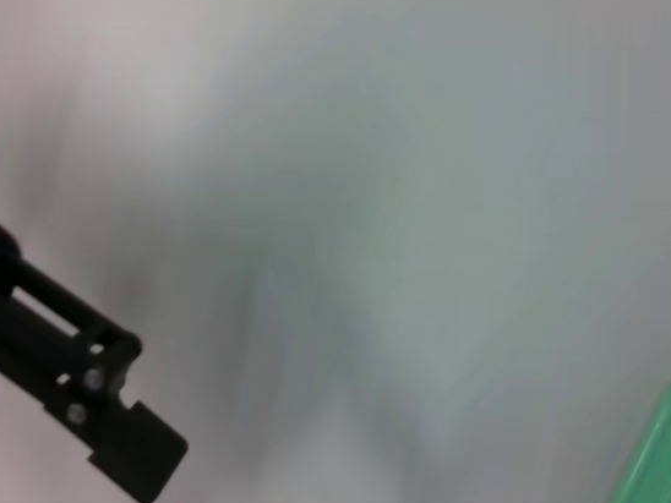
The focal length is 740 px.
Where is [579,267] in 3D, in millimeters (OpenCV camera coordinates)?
(74, 5, 227)

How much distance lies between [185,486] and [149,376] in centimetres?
4.0

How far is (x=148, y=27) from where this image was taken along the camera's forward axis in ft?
0.877

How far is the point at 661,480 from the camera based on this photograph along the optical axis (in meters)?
0.214

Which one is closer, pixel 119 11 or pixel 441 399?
pixel 441 399

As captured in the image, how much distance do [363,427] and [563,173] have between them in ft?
0.338

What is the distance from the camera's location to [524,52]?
0.760ft

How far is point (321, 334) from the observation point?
0.249m

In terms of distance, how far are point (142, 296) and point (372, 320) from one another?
0.277 feet

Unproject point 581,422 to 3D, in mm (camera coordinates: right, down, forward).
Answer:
(74, 51, 226)

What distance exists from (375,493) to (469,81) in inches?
5.35

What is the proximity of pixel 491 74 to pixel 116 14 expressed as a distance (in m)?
0.137

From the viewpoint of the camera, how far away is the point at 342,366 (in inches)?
9.71

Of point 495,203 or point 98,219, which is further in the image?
point 98,219

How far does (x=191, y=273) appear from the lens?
0.262 metres

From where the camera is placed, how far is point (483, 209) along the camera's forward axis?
9.24 inches

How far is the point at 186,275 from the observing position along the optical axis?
26.3 centimetres

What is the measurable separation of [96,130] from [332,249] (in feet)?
0.327

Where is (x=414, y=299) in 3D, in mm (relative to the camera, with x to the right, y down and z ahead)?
(25, 15, 240)

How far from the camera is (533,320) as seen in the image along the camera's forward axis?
9.06 inches
